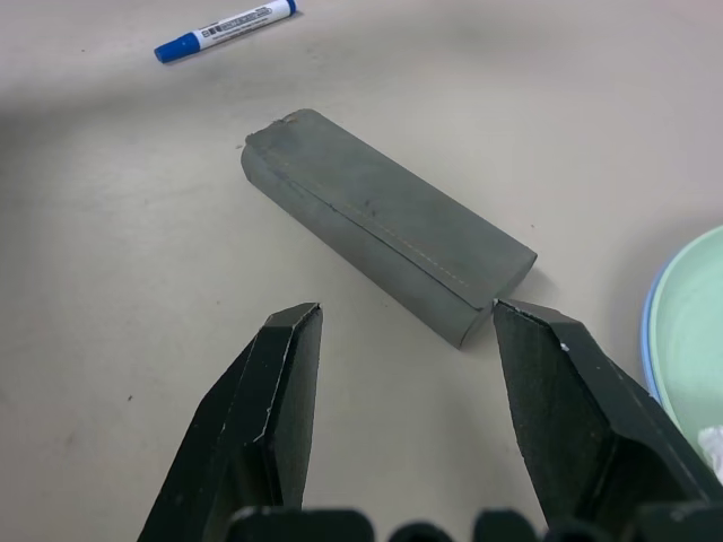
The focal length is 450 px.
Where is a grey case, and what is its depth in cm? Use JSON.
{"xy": [385, 220], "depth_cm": 18.5}
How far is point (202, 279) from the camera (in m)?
0.198
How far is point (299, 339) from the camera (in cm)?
7.8
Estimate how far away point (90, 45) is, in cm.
29.6
